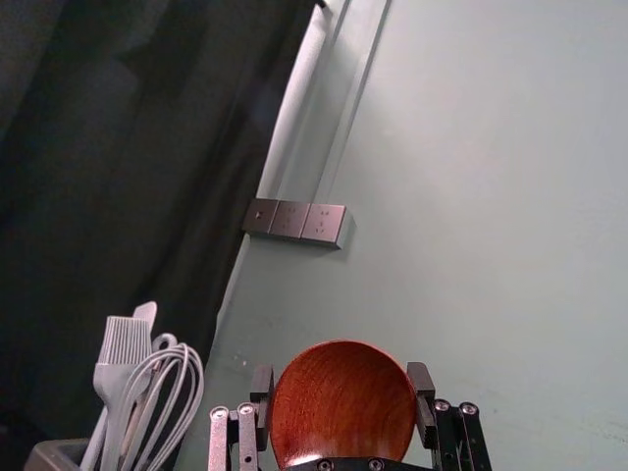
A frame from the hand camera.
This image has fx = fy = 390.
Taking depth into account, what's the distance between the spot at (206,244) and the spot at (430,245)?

about 49.9cm

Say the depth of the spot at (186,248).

about 87.5cm

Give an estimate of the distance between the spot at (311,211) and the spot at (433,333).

about 35.9cm

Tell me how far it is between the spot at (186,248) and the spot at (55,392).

about 36.5cm

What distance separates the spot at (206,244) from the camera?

about 90.0cm

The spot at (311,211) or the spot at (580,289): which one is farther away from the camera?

the spot at (311,211)

